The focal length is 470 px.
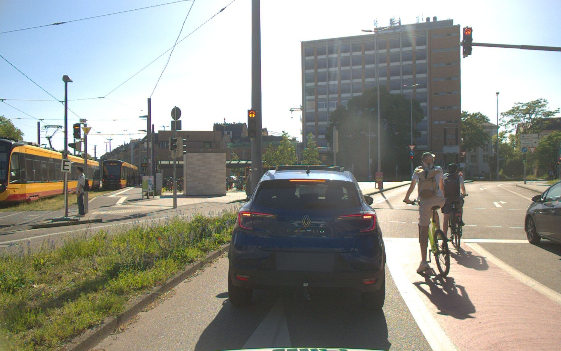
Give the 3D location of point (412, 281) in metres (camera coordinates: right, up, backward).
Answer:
(1.83, -1.49, -6.79)

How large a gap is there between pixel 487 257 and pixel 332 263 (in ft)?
16.8

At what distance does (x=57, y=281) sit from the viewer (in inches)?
235

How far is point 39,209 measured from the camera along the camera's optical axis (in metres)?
22.6

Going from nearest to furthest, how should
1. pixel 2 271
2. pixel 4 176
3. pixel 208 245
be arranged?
1. pixel 2 271
2. pixel 208 245
3. pixel 4 176

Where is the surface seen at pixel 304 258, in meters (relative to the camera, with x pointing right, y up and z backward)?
(0.20, -0.86, -4.97)

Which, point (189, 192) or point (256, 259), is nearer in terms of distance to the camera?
point (256, 259)

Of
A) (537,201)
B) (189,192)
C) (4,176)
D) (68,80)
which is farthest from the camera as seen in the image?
(189,192)

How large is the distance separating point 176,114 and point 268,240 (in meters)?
18.3

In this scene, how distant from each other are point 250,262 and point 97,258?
3620 mm

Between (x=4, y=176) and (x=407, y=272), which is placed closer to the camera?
(x=407, y=272)

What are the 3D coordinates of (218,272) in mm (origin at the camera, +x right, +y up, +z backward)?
(-1036, -1482, -7343)

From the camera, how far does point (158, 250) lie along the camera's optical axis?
797 cm

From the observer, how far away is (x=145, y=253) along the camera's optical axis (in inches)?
278

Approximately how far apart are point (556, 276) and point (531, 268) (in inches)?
26.8

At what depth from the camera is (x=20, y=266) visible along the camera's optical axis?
20.6 feet

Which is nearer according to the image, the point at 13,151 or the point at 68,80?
the point at 68,80

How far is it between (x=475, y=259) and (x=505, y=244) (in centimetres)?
225

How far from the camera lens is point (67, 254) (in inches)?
289

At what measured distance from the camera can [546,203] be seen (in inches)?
403

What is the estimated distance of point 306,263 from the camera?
199 inches

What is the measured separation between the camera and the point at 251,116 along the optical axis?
14.1 meters

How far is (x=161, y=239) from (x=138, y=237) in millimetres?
1203
